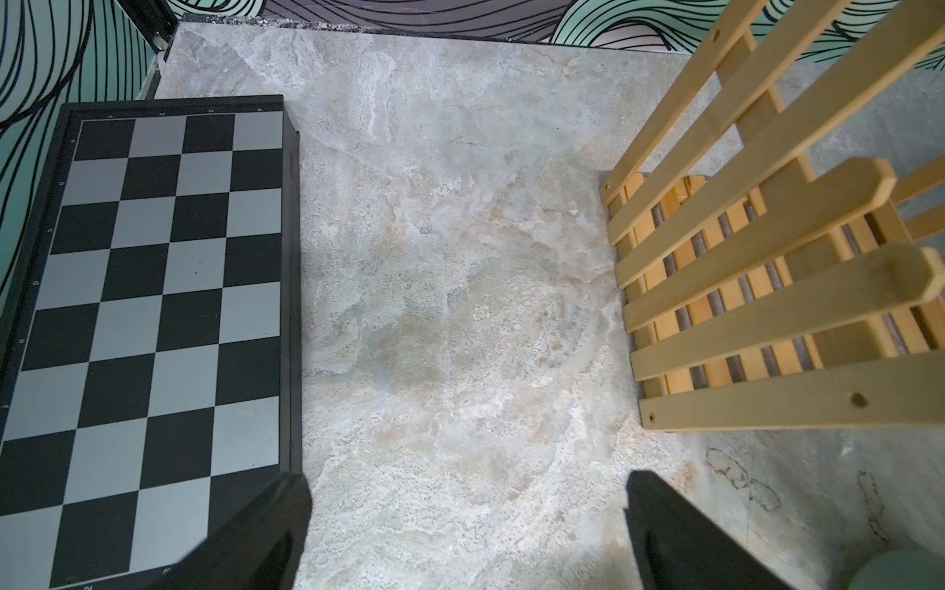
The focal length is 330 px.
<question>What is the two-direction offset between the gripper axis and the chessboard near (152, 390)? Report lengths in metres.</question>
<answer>0.184 to the left and 0.043 down</answer>
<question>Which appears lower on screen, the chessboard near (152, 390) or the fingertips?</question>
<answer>the fingertips</answer>
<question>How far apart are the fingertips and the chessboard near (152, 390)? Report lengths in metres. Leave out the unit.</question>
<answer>0.209</answer>
